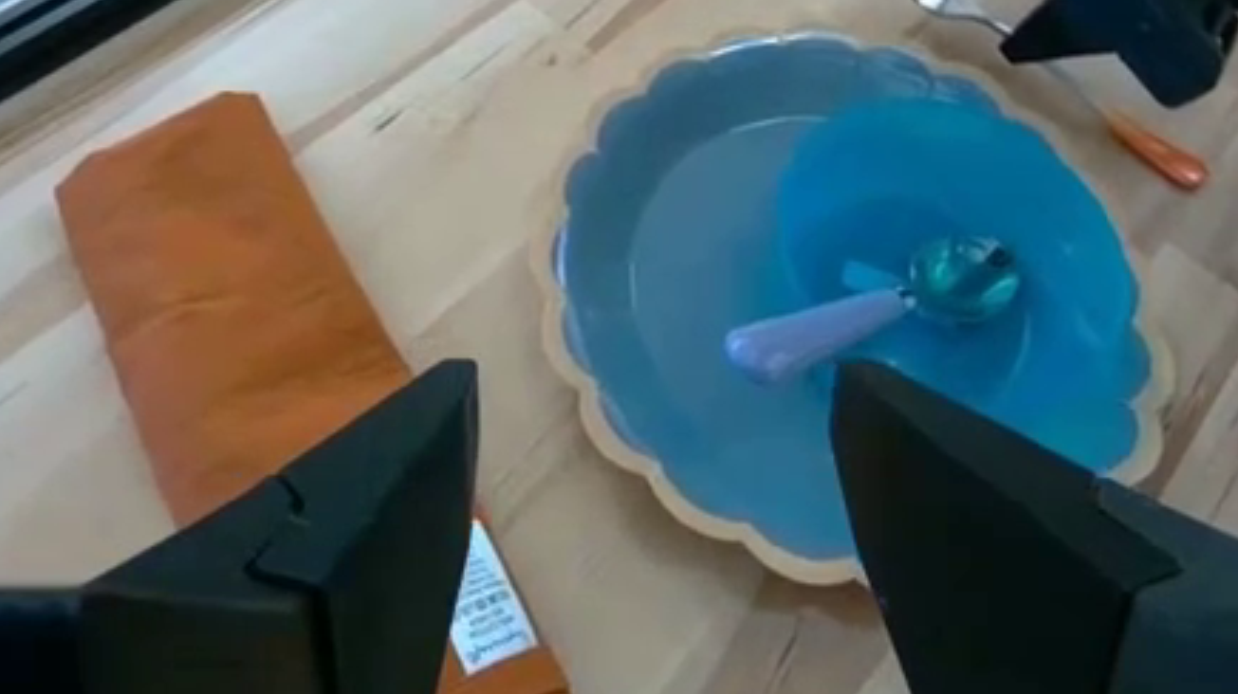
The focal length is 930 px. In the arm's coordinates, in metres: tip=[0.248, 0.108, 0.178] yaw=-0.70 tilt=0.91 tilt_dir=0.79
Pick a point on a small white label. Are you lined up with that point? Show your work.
Small white label: pixel (485, 635)
Where the gripper would land if it went straight down: (568, 656)
Error right in the picture ≈ -0.024 m
Error up in the picture ≈ 0.001 m
Picture right, in the arm's axes = (cos(yaw), sin(yaw)) = (cos(-0.70), sin(-0.70)) = (0.765, -0.644)
Picture up, in the arm's axes = (-sin(yaw), cos(yaw)) = (0.644, 0.765)
Move = error right · picture right + error up · picture up = -0.024 · (0.765, -0.644) + 0.001 · (0.644, 0.765) = (-0.018, 0.016) m
Target = tip + move = (0.248, 0.108) + (-0.018, 0.016) = (0.230, 0.124) m
Length of the move = √((-0.018)² + 0.016²) = 0.024 m
Lined up (within 0.02 m)? 0.024 ≥ 0.02, so no
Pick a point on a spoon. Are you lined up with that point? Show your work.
Spoon: pixel (869, 308)
Where the gripper would land if it went straight down: (568, 656)
Error right in the picture ≈ 0.104 m
Error up in the picture ≈ 0.111 m
Picture right, in the arm's axes = (cos(yaw), sin(yaw)) = (cos(-0.70), sin(-0.70)) = (0.765, -0.644)
Picture up, in the arm's axes = (-sin(yaw), cos(yaw)) = (0.644, 0.765)
Move = error right · picture right + error up · picture up = 0.104 · (0.765, -0.644) + 0.111 · (0.644, 0.765) = (0.151, 0.018) m
Target = tip + move = (0.248, 0.108) + (0.151, 0.018) = (0.399, 0.126) m
Length of the move = √(0.151² + 0.018²) = 0.152 m
Lined up (within 0.02 m)? 0.152 ≥ 0.02, so no
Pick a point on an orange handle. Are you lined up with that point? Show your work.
Orange handle: pixel (1156, 157)
Where the gripper would land if it went straight down: (568, 656)
Error right in the picture ≈ 0.246 m
Error up in the picture ≈ 0.193 m
Picture right, in the arm's axes = (cos(yaw), sin(yaw)) = (cos(-0.70), sin(-0.70)) = (0.765, -0.644)
Picture up, in the arm's axes = (-sin(yaw), cos(yaw)) = (0.644, 0.765)
Move = error right · picture right + error up · picture up = 0.246 · (0.765, -0.644) + 0.193 · (0.644, 0.765) = (0.312, -0.011) m
Target = tip + move = (0.248, 0.108) + (0.312, -0.011) = (0.560, 0.097) m
Length of the move = √(0.312² + (-0.011)²) = 0.312 m
Lined up (within 0.02 m)? 0.312 ≥ 0.02, so no
